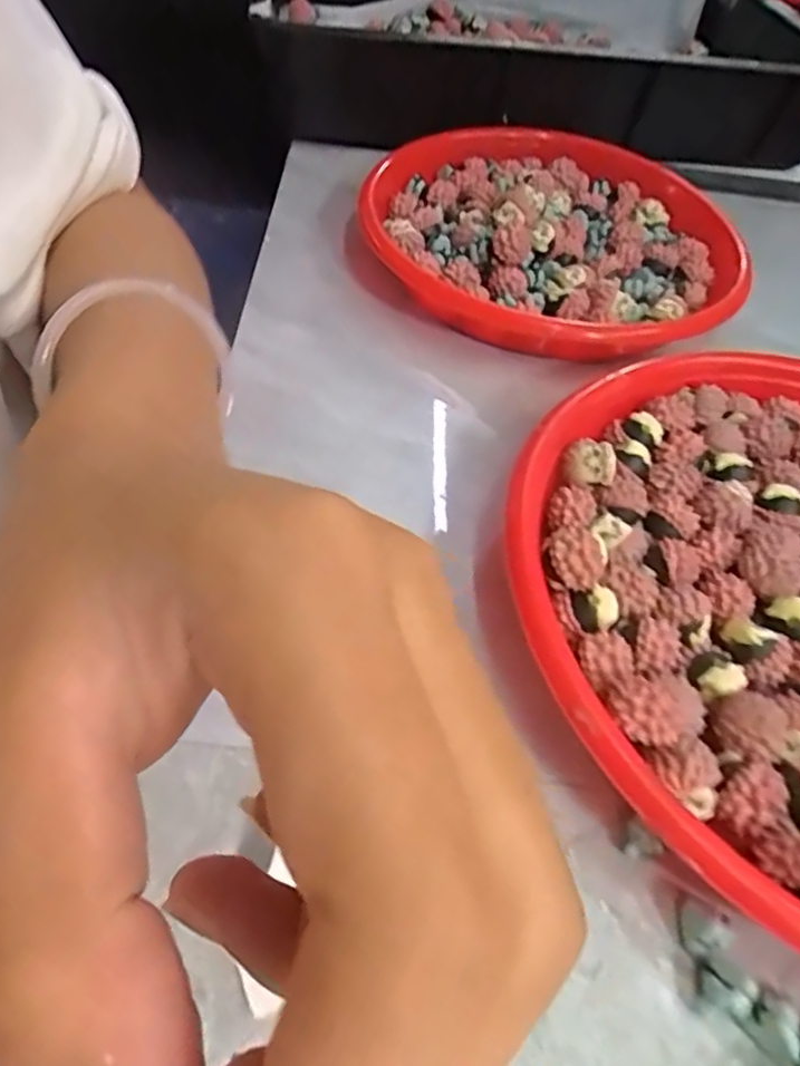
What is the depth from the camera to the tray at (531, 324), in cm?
34.7
